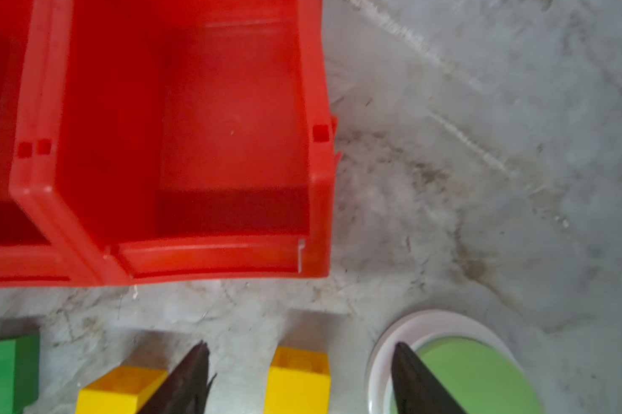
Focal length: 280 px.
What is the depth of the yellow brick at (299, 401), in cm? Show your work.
Real size ~ 3.2 cm
Edges: (265, 398), (328, 405)
Apparent size = sqrt((328 - 265)**2 + (405 - 398)**2) = 63 px
Depth = focal length * real size / apparent size = 280 * 3.2 / 63 = 14.2 cm
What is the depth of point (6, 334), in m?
0.18
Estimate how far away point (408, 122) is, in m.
0.19
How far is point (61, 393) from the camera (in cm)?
17.7
